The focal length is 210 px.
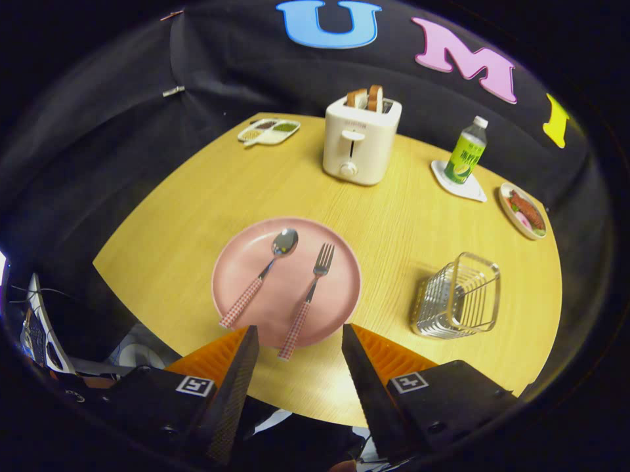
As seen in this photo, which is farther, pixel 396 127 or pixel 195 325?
pixel 396 127

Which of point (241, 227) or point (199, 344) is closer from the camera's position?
point (199, 344)

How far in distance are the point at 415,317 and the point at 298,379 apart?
17.9 centimetres

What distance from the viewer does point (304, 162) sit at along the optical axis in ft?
1.58

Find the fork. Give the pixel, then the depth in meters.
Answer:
(308, 298), 0.272 meters

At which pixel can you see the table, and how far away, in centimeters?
(190, 196), 41.6 centimeters

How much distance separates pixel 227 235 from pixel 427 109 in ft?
2.28

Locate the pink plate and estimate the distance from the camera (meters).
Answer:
[335,249], 0.320 meters

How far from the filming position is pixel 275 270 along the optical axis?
302 mm

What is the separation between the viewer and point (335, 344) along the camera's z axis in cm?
24.2

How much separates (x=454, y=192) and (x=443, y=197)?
0.121ft

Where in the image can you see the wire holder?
[459, 298]

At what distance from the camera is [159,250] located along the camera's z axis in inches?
12.89

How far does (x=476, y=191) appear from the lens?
0.41 metres

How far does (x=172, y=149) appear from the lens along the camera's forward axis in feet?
2.49

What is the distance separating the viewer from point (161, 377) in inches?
2.10

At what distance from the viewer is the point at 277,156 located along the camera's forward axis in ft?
1.64

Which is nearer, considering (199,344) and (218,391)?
(218,391)

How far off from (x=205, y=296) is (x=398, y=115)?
489mm

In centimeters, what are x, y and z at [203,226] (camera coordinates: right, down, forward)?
(-20.6, -2.2, 36.3)

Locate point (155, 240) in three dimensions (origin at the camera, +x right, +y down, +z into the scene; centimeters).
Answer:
(-31.5, 0.7, 34.1)

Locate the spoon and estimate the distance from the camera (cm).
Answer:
(262, 275), 28.8 cm
